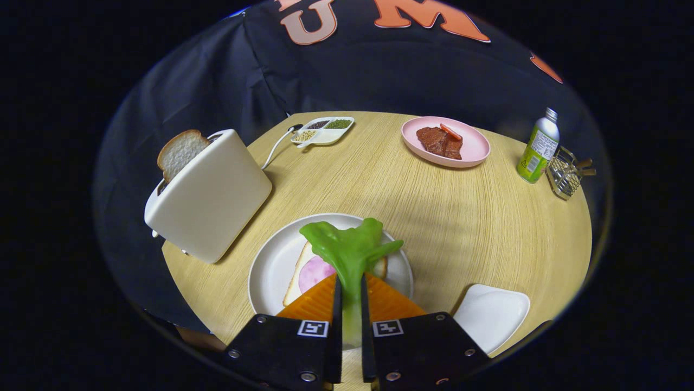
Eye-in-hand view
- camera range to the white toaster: 196 mm
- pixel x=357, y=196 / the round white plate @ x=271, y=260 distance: 176 mm
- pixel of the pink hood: Pink hood not found
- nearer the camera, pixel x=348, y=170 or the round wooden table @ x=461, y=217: The round wooden table @ x=461, y=217
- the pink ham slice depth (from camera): 174 mm
